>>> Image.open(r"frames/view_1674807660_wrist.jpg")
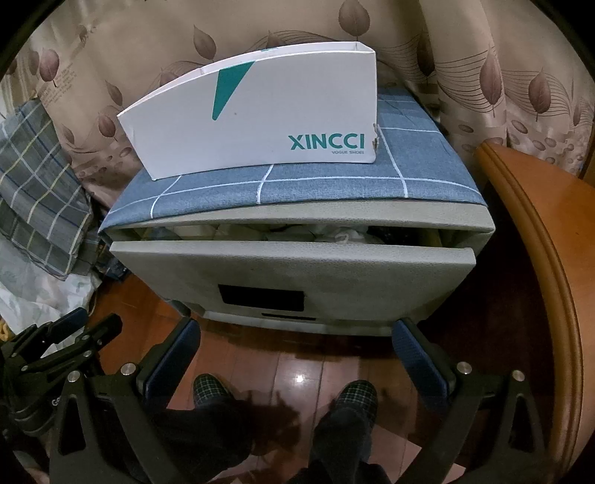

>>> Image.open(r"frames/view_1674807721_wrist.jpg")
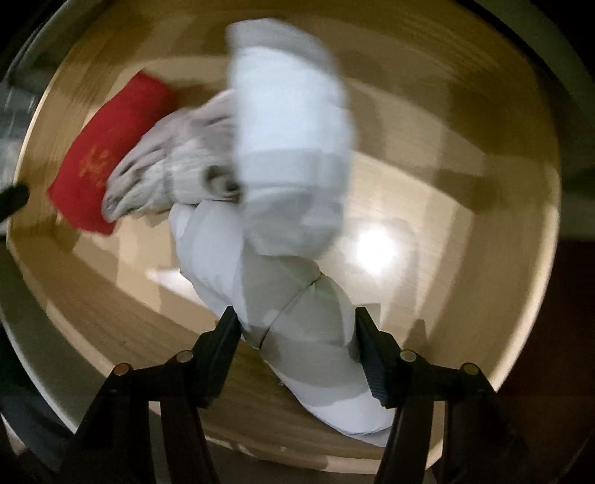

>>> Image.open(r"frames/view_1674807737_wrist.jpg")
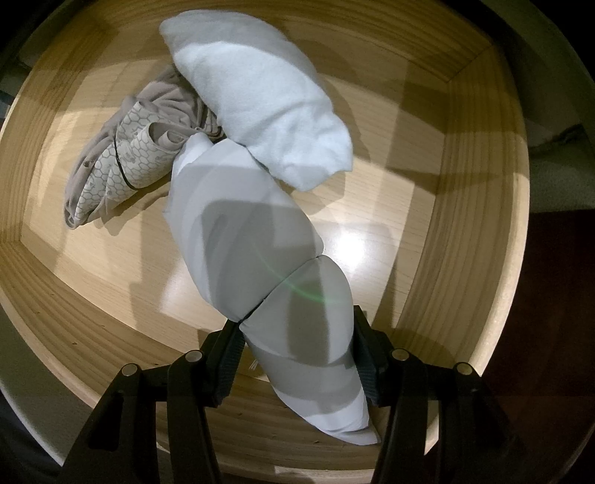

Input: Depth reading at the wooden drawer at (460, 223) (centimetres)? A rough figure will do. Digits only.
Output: 9
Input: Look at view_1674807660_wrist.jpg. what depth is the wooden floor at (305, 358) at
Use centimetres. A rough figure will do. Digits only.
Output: 54
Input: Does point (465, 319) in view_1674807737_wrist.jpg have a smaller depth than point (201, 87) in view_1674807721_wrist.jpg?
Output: yep
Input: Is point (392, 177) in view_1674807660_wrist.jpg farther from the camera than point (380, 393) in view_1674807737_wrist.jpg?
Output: yep
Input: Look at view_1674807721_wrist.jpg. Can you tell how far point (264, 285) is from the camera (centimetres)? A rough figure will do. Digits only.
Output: 9
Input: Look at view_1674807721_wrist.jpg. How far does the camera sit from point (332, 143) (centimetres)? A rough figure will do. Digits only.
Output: 8
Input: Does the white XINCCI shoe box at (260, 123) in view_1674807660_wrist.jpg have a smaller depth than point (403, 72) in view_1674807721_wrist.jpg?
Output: nope
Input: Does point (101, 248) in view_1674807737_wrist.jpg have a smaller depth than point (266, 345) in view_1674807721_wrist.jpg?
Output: nope
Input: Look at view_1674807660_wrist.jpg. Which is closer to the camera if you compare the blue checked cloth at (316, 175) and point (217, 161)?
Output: blue checked cloth at (316, 175)
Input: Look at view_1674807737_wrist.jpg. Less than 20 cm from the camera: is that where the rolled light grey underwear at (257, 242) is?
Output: yep
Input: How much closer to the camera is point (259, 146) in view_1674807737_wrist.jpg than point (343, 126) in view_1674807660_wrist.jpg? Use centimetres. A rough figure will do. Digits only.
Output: 10
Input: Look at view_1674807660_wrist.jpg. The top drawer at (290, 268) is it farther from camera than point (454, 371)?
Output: yep
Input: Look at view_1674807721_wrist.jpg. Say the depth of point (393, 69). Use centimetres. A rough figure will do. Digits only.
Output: 12
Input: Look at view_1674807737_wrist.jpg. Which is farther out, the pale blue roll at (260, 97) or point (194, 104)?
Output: point (194, 104)
